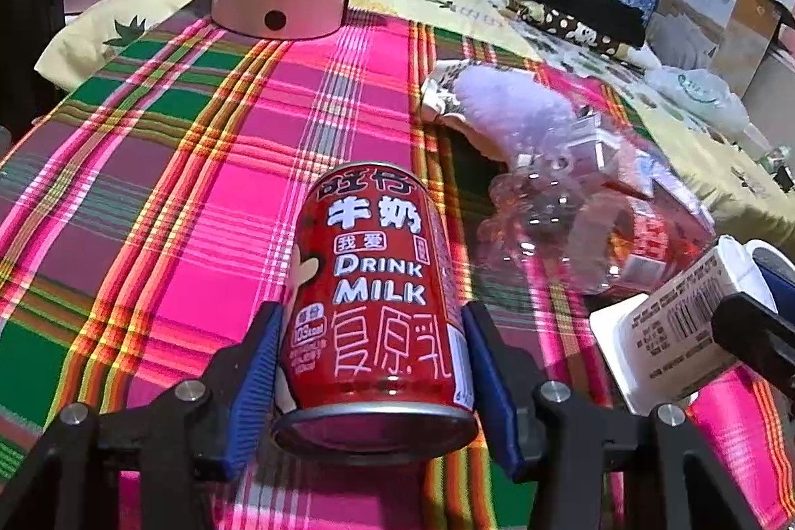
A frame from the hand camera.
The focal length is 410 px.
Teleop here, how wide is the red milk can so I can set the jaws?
In reality, the red milk can is 43 millimetres wide.
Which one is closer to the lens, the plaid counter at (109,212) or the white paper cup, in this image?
Looking at the plaid counter and the white paper cup, the camera sits closer to the white paper cup.
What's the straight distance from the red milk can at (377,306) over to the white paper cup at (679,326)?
Taking depth into account, the red milk can and the white paper cup are 110 millimetres apart.
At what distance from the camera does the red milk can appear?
The distance between the lens and the red milk can is 91 millimetres.
